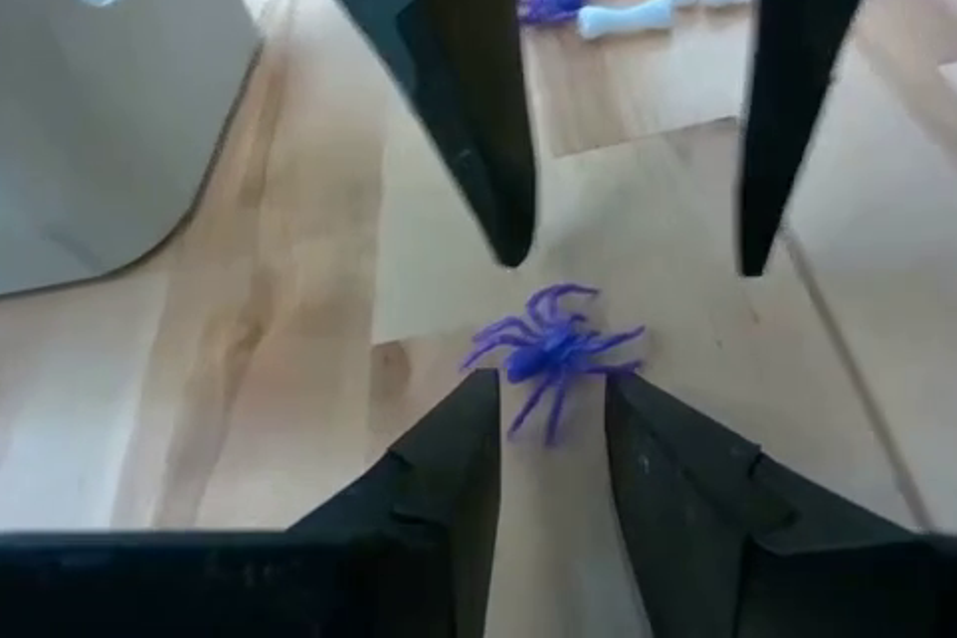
Q: What's the distance from the claw tips to the white bone located at x=603, y=20 (millimeters)?
A: That's about 117 millimetres.
Q: How far away along the pointing direction is the purple spider located at x=556, y=346 from the gripper fingertips (millimeters)?
A: It's 14 millimetres.
